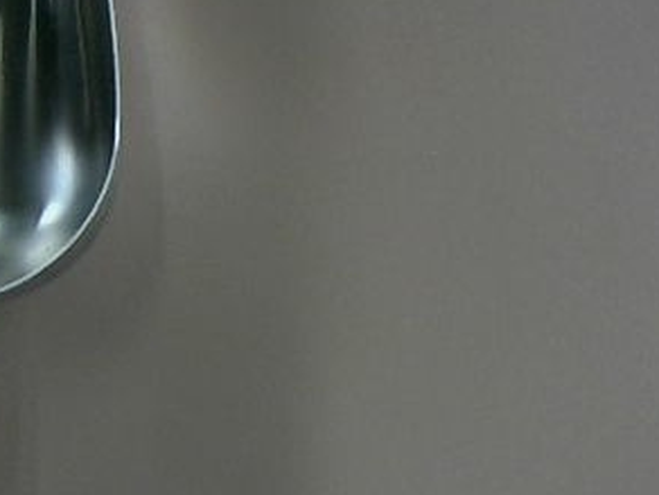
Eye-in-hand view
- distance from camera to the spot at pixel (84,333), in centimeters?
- 35 centimeters.
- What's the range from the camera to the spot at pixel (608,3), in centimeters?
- 32 centimeters.
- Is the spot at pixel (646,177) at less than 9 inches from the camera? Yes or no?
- No.
